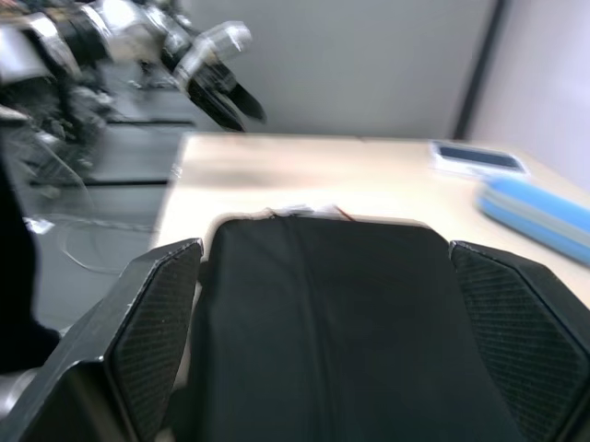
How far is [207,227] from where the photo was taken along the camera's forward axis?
0.465 metres

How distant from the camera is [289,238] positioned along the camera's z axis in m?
0.447

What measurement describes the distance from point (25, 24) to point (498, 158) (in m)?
0.779

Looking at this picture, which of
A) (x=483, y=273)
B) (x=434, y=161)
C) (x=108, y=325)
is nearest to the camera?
(x=108, y=325)

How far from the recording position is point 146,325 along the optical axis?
0.218 ft

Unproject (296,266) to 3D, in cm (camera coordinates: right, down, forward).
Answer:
(0.0, 5.4, 40.5)

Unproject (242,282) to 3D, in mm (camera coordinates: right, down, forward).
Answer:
(-55, 66, 376)

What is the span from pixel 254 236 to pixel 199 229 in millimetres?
73

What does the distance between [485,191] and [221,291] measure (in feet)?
1.410

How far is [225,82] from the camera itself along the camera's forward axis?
1.620ft

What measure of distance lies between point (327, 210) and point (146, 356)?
1.551 feet

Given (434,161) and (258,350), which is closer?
(258,350)

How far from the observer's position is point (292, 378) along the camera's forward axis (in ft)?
0.919

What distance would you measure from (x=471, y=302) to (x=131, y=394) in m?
0.081

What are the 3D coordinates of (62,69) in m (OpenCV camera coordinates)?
(-0.257, -0.163, 0.393)

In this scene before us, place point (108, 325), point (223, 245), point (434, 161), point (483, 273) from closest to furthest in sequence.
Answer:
1. point (108, 325)
2. point (483, 273)
3. point (223, 245)
4. point (434, 161)

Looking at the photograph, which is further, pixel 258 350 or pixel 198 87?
pixel 198 87

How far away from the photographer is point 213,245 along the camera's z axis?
426mm

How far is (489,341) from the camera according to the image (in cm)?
8.4

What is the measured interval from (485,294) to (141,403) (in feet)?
0.255

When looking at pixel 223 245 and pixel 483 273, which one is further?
pixel 223 245

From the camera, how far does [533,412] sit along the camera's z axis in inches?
2.68

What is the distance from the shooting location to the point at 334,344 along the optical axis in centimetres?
31.1
